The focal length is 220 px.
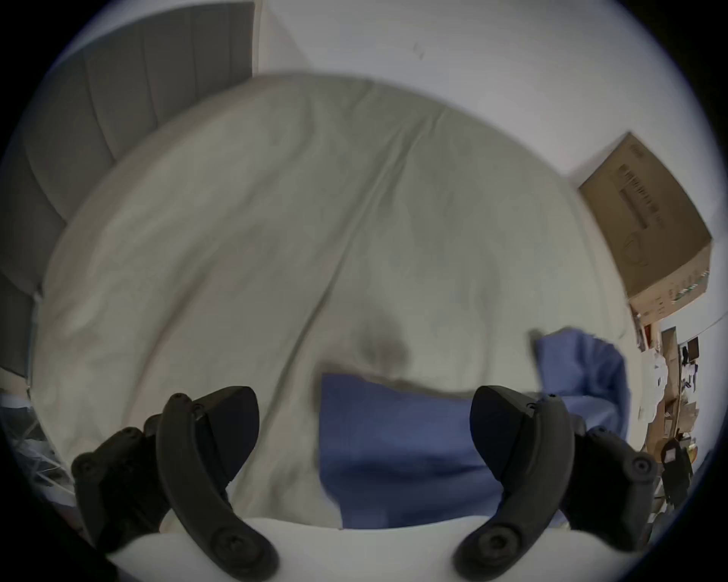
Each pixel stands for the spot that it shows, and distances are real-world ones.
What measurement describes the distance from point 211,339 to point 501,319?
0.804 feet

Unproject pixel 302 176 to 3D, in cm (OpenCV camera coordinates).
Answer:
(-6.8, -12.8, 21.0)

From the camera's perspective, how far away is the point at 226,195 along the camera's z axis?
0.599 ft

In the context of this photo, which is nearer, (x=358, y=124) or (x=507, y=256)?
(x=507, y=256)

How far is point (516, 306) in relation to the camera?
190 mm

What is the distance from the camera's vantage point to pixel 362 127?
0.955 feet

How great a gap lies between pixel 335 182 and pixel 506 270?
21.3cm

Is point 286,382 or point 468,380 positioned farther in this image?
point 468,380

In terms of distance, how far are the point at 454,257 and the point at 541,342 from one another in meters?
0.14

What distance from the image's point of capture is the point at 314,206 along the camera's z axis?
19.3cm

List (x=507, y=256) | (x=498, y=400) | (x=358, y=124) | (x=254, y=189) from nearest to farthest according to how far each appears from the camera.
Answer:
(x=498, y=400)
(x=254, y=189)
(x=507, y=256)
(x=358, y=124)

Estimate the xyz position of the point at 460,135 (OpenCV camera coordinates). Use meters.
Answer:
(0.215, -0.350, 0.369)

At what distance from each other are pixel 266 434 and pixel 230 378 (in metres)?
0.04

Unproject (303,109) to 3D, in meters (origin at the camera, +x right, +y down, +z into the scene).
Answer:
(-0.116, -0.348, 0.303)

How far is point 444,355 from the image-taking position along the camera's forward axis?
154 mm

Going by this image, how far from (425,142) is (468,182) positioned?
11.2cm

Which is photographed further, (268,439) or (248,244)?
(248,244)

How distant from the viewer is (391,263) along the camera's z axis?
7.10 inches

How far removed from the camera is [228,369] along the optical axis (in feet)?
0.40

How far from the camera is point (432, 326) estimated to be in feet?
0.53

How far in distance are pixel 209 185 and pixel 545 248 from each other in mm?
468

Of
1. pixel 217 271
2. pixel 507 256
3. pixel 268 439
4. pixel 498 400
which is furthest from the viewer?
pixel 507 256

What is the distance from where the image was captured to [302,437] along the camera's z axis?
0.369ft
